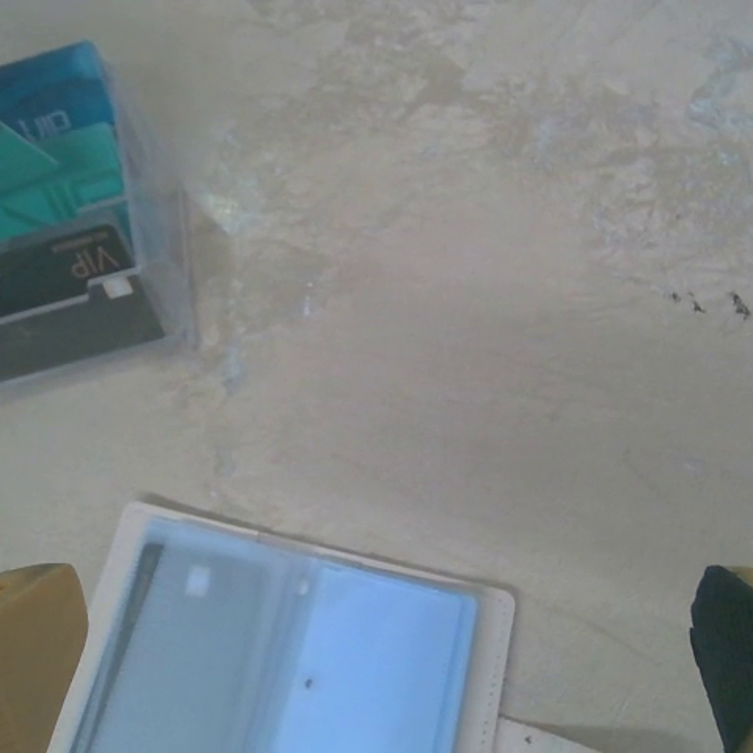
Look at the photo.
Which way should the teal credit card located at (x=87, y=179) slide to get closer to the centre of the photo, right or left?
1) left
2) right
2
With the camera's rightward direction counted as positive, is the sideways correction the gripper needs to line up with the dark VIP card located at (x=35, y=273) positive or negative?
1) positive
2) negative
2
